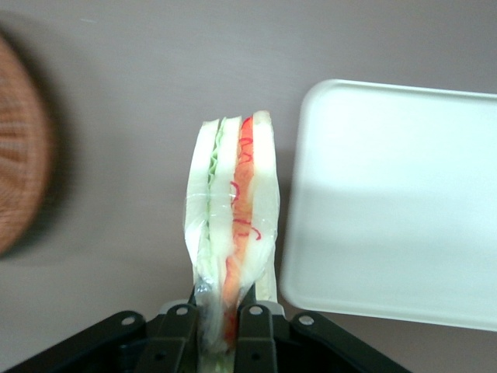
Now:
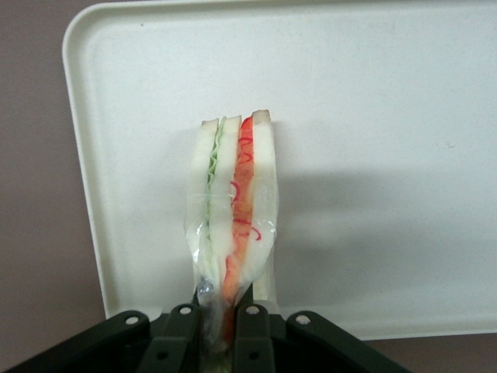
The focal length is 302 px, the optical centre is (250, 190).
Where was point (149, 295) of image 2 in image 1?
[315, 272]
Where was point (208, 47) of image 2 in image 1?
[400, 114]
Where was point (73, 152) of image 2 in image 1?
[290, 167]
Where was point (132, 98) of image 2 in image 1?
[341, 138]
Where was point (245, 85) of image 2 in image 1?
[418, 142]
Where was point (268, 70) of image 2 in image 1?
[437, 135]
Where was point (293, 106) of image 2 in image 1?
[448, 161]
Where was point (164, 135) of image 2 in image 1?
[355, 166]
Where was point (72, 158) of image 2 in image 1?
[288, 171]
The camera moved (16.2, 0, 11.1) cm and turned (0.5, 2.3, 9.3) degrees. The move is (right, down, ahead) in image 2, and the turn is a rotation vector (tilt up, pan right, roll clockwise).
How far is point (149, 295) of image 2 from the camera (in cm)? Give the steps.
In image 1: (315, 272)
Lens distortion: small
Without the rotation = (315, 272) rotated by (-0.5, -2.3, -9.3) degrees = (315, 264)
Disparity in x = 315 − 149 = 166 px
Pixels from centre = 315 − 250 = 65 px
Depth = (focal length × move right − pixels from centre × move ahead) / disparity = (302 × 16.2 − 65 × 11.1) / 166 = (4892.4 − 721.5) / 166 = 4170.9 / 166 = 25.1 cm
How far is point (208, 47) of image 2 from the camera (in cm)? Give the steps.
In image 1: (400, 114)
Lens distortion: small
Without the rotation = (400, 114) rotated by (-0.5, -2.3, -9.3) degrees = (371, 96)
Disparity in x = 371 − 208 = 163 px
Pixels from centre = 371 − 250 = 121 px
Depth = (focal length × move right − pixels from centre × move ahead) / disparity = (302 × 16.2 − 121 × 11.1) / 163 = (4892.4 − 1343.1) / 163 = 3549.3 / 163 = 21.8 cm
